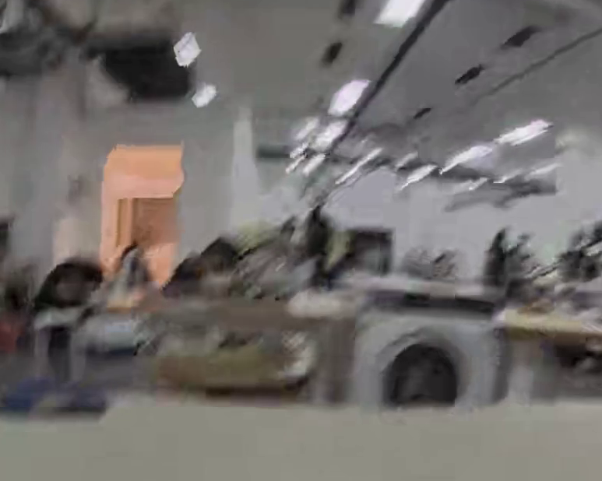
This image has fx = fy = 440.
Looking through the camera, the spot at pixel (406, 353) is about 66.4 in away.
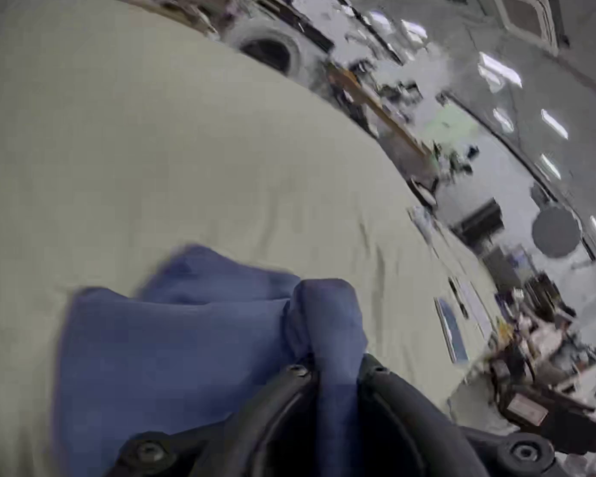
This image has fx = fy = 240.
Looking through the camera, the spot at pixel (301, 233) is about 12.0 in away.
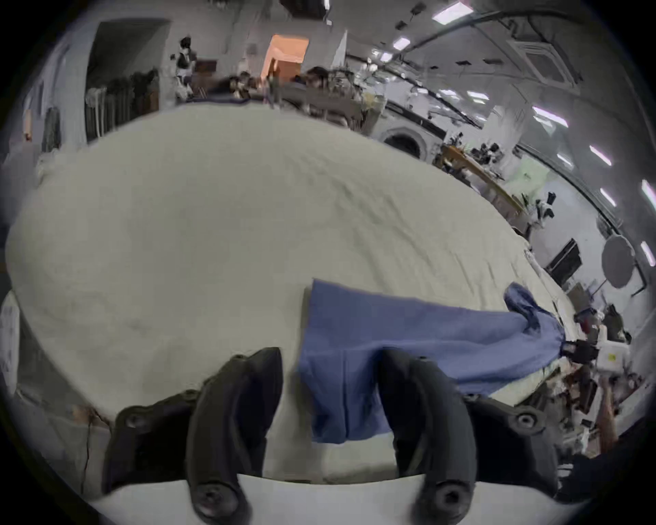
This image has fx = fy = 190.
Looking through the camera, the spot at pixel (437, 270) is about 10.3 in away.
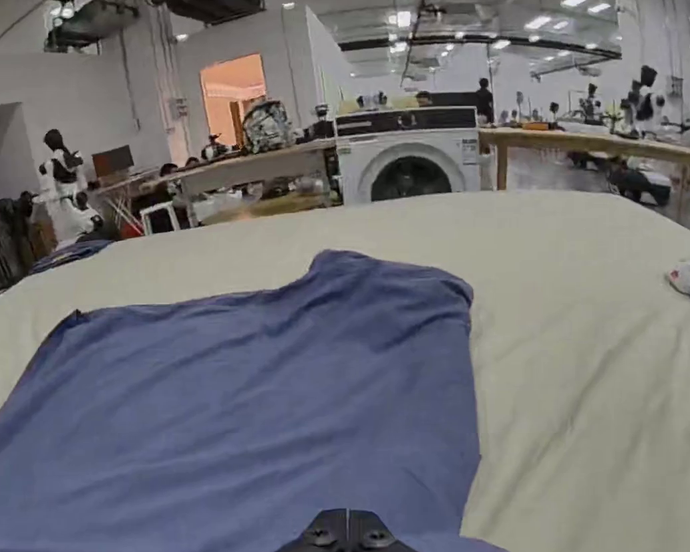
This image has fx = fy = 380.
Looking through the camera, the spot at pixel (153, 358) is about 17.2 in away.
